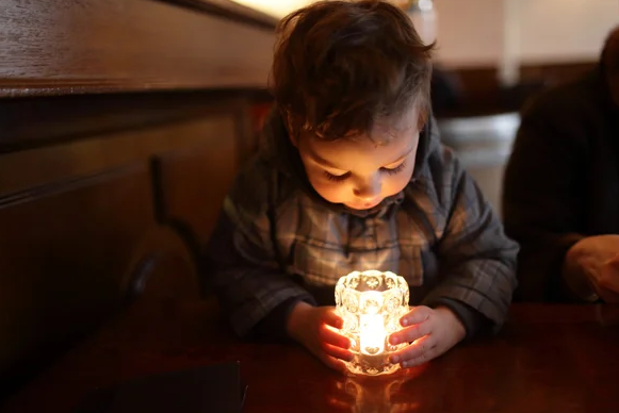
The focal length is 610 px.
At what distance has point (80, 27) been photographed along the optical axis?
70 cm

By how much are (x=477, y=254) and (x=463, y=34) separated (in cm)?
253

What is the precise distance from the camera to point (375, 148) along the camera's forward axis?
0.62 m

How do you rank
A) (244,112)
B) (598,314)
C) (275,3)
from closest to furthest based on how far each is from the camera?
(598,314) → (244,112) → (275,3)

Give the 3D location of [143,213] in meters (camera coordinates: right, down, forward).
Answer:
(-0.30, 0.01, 1.11)

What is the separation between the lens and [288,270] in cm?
79

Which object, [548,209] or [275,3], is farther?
[275,3]

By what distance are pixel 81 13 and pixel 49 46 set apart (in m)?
0.08

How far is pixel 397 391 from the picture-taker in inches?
23.8

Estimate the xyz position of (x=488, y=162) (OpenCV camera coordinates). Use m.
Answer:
(0.63, -0.16, 2.17)

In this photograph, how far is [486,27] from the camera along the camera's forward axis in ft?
10.0

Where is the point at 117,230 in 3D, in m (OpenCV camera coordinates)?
(-0.31, 0.04, 1.01)

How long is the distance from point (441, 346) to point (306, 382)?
0.16m

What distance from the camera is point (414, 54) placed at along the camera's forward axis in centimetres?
61

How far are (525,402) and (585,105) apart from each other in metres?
0.58

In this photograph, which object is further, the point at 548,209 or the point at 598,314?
the point at 548,209

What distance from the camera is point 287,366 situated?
0.67 meters

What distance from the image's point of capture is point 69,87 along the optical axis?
2.20 feet

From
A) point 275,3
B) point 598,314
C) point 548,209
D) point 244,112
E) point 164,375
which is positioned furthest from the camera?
point 275,3

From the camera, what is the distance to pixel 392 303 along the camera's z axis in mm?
647

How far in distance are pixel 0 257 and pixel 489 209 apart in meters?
0.60

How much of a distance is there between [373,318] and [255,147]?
46.8 inches

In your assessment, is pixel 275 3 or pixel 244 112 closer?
pixel 244 112
